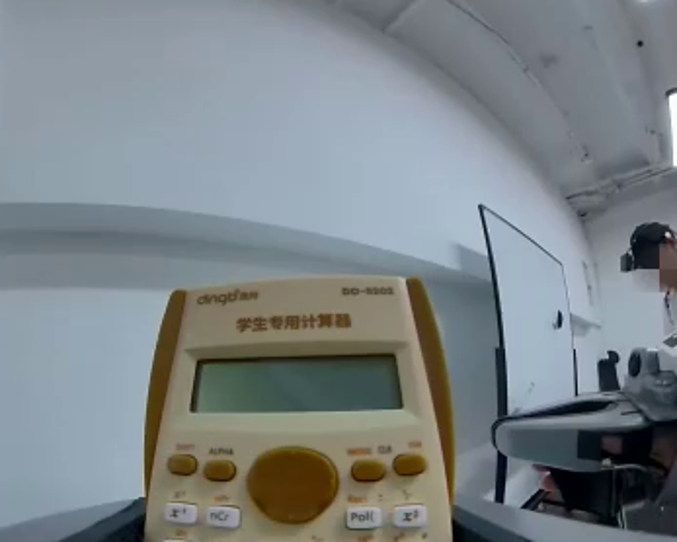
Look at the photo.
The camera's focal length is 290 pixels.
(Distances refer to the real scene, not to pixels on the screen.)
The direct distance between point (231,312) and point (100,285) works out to 74.4cm.
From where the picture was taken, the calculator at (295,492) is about 6.4cm away.
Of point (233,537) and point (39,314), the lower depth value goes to point (233,537).
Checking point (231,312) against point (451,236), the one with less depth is point (231,312).
